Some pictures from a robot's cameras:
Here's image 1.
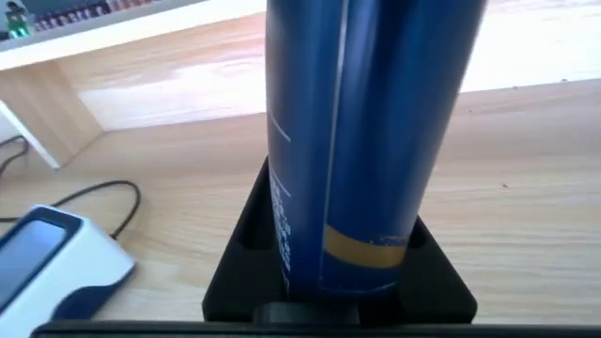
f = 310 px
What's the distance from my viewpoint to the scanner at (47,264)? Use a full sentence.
Looking through the camera, the scanner at (47,264) is about 22.5 cm away.
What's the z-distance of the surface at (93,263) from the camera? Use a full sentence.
From the lens, the surface at (93,263) is about 25.0 cm away.
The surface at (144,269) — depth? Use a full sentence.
The surface at (144,269) appears at a camera distance of 29.0 cm.
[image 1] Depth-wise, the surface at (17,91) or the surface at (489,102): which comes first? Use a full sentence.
The surface at (17,91) and the surface at (489,102) differ in depth, and the closer of them is the surface at (489,102).
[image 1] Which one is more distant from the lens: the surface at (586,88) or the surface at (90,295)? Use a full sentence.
Of the surface at (586,88) and the surface at (90,295), the more remote from the camera is the surface at (586,88).
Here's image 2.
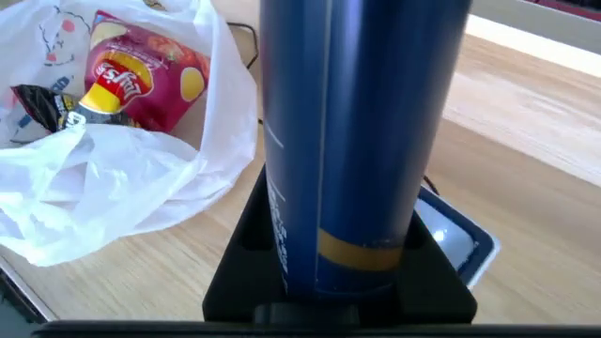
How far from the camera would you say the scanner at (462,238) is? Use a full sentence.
In this image, the depth of the scanner at (462,238) is roughly 25.6 cm.
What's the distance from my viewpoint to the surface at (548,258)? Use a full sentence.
The z-distance from the camera to the surface at (548,258) is 34.1 cm.
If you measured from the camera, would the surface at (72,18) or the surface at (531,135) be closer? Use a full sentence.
Of the surface at (531,135) and the surface at (72,18), the one nearer the lens is the surface at (72,18).
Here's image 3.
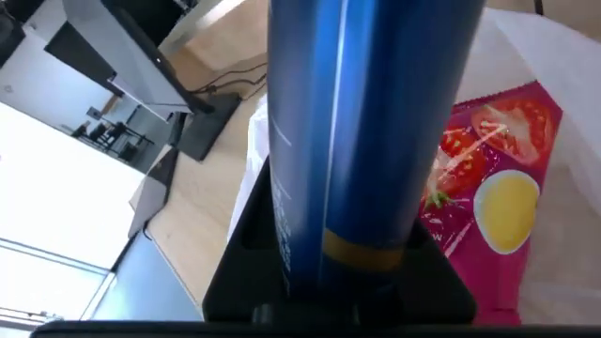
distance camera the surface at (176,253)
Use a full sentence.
The surface at (176,253) has a depth from the camera of 55.4 cm.
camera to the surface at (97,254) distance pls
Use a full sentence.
In camera coordinates, the surface at (97,254) has a depth of 289.7 cm.
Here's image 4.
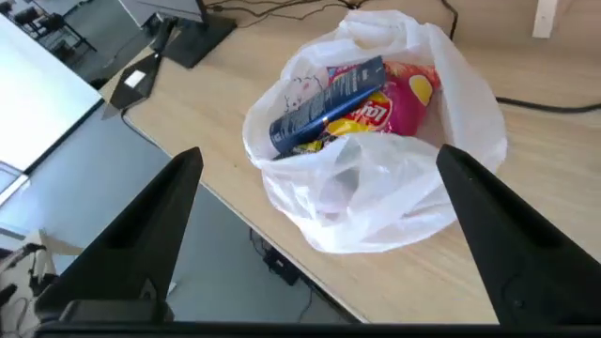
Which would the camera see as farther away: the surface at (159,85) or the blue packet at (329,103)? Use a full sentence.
Of the surface at (159,85) and the blue packet at (329,103), the one sitting further away is the surface at (159,85).
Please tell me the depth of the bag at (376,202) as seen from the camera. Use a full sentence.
Seen from the camera, the bag at (376,202) lies at a depth of 25.3 cm.
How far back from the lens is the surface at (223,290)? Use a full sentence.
The z-distance from the camera to the surface at (223,290) is 142.9 cm.
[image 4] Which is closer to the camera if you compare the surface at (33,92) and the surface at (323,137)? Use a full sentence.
For the surface at (33,92) versus the surface at (323,137), closer to the camera is the surface at (323,137).
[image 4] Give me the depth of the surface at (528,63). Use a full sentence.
The distance from the camera to the surface at (528,63) is 39.4 cm.
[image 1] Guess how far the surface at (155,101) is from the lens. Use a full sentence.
In camera coordinates, the surface at (155,101) has a depth of 48.8 cm.
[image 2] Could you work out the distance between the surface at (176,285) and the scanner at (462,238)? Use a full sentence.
In the real scene, the surface at (176,285) and the scanner at (462,238) are separated by 24.8 cm, point to point.
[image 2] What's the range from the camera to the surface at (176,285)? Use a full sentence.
The depth of the surface at (176,285) is 26.5 cm.
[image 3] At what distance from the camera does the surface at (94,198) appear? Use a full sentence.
The estimated depth of the surface at (94,198) from the camera is 290.3 cm.
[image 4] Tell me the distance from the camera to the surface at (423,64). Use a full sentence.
The surface at (423,64) sits 35.7 cm from the camera.
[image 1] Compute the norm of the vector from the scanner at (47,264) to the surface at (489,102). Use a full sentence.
The actual distance between the scanner at (47,264) and the surface at (489,102) is close to 47.2 cm.
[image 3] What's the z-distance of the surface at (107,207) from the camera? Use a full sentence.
Along the camera's viewing axis, the surface at (107,207) is 296.8 cm out.
